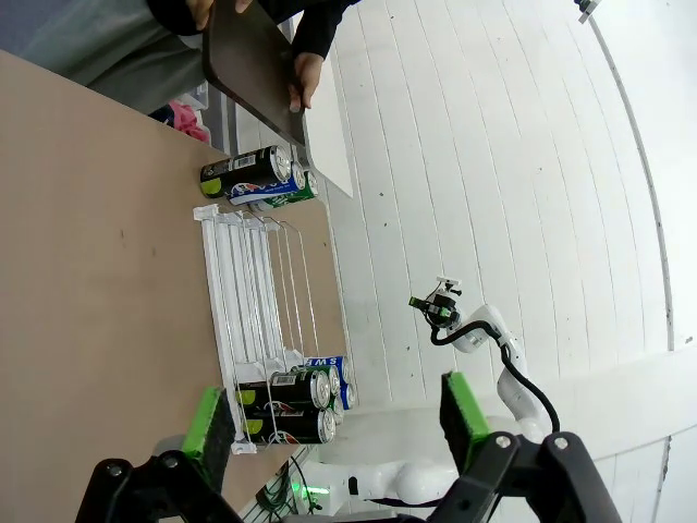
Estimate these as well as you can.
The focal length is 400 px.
I'd like the distance from the camera to the rack.
about 692 mm
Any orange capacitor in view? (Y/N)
N
How far away does the surface at (166,119) sit from the point where this was shot?
about 1508 mm
How do the surface at (37,171) and the surface at (349,260) compare, which is closer to the camera?
the surface at (37,171)
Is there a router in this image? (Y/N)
N
